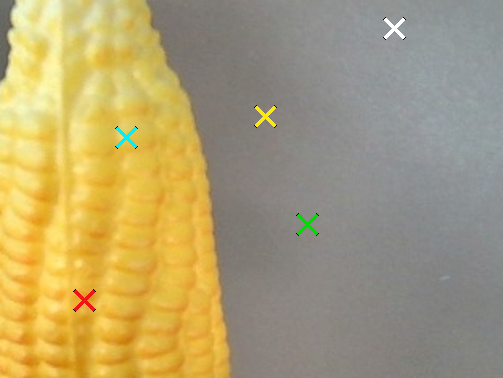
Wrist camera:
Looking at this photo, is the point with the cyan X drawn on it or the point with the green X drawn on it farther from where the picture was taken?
point with the green X drawn on it
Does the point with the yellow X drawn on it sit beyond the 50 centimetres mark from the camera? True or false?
False
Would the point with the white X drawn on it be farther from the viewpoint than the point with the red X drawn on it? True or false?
True
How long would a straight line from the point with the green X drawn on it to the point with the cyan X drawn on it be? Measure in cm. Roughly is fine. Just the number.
22
